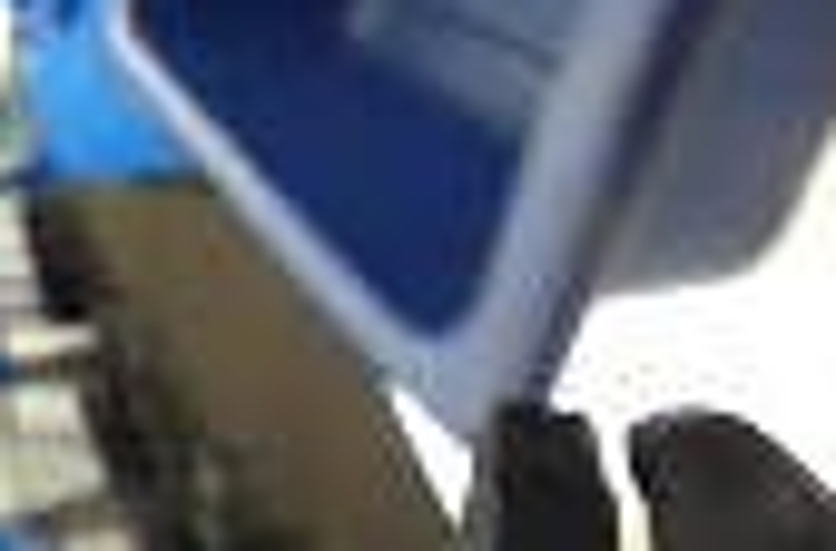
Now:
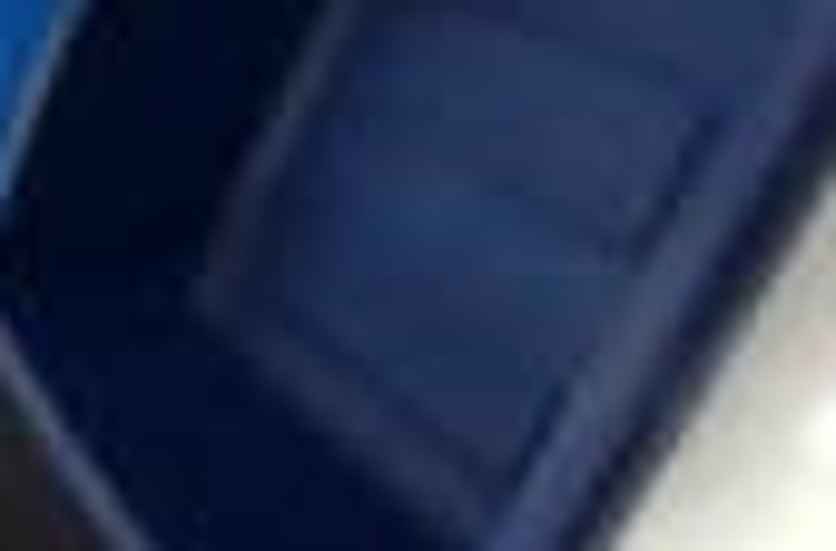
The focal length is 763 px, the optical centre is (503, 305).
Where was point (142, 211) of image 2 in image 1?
out of view
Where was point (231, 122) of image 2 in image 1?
out of view
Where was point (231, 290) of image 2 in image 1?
[391, 12]
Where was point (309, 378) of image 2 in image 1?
[474, 75]
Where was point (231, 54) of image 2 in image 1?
out of view
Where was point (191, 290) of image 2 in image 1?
[351, 19]
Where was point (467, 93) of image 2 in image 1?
out of view
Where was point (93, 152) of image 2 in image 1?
out of view
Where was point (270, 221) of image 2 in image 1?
out of view
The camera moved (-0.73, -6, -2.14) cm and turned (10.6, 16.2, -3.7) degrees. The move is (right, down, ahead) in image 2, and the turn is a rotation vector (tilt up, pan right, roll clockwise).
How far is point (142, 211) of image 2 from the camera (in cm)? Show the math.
In image 1: out of view, so can't triangulate
Depth by eye ≈ 27.0 cm
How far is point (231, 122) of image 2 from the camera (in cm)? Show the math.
In image 1: out of view, so can't triangulate
Depth by eye ≈ 27.6 cm
